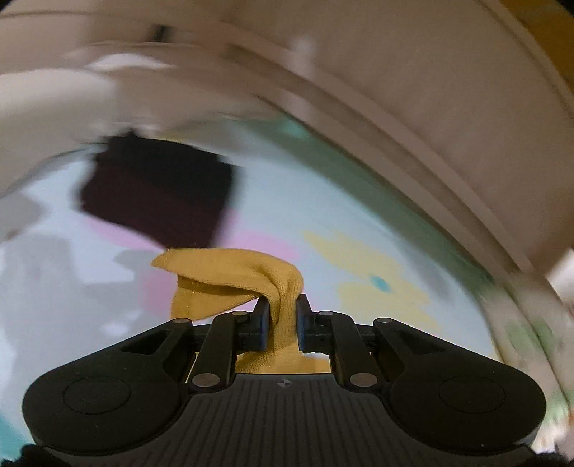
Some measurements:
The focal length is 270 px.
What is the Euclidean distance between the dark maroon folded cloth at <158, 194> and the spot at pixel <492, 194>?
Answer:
1.182m
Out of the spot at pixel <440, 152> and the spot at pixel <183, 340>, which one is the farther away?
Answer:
the spot at pixel <440, 152>
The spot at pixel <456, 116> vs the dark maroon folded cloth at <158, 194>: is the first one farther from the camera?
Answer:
yes
